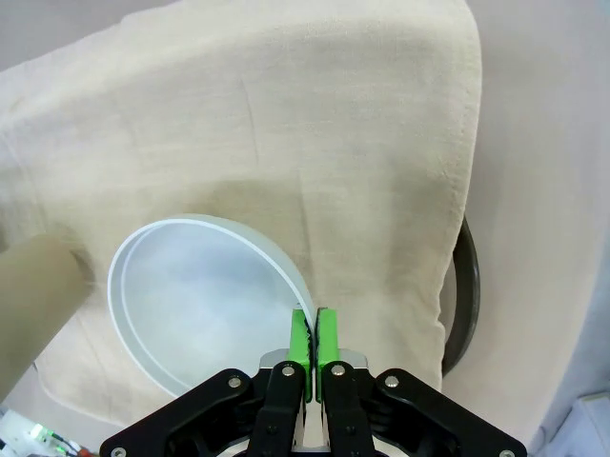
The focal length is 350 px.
the surface at (553, 48) distance to camera:
14 cm
the surface at (500, 373) distance to camera:
22 cm
the surface at (396, 115) distance to camera:
15 cm
the surface at (544, 72) distance to camera:
15 cm
the surface at (30, 109) distance to camera:
18 cm
the surface at (337, 115) distance to camera:
16 cm
